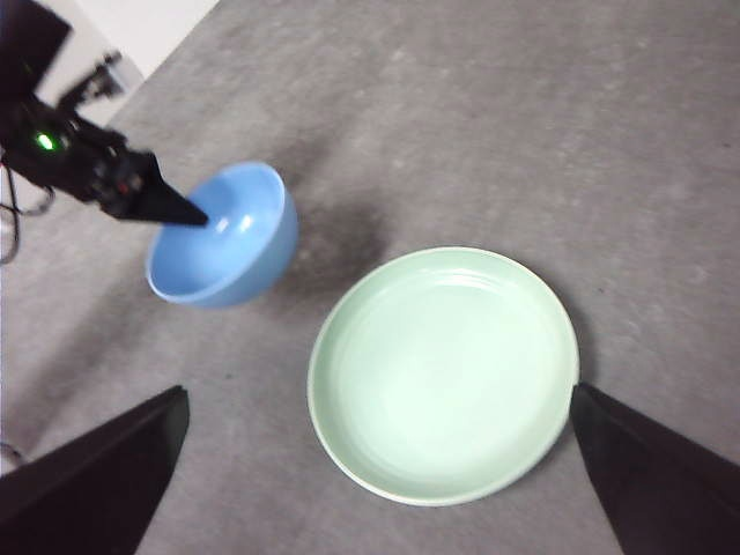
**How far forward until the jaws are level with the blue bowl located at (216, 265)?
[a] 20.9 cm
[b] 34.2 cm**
[b] 34.2 cm

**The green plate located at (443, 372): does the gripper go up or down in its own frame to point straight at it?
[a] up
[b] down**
[b] down

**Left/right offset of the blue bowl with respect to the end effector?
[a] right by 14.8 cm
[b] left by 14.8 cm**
[b] left by 14.8 cm

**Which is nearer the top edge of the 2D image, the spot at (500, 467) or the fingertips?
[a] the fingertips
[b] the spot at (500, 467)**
[a] the fingertips

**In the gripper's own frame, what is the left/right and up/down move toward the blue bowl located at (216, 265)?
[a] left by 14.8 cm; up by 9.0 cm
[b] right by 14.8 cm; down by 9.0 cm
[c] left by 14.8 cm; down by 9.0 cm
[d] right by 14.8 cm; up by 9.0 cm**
[c] left by 14.8 cm; down by 9.0 cm

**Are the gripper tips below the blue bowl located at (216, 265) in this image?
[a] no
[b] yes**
[b] yes

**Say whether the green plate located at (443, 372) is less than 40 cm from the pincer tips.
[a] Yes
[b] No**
[a] Yes

